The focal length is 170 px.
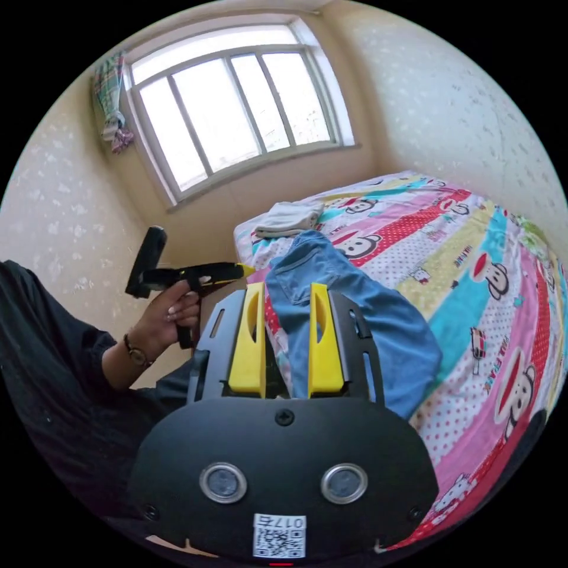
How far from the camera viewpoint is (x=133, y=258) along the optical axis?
2.885 feet
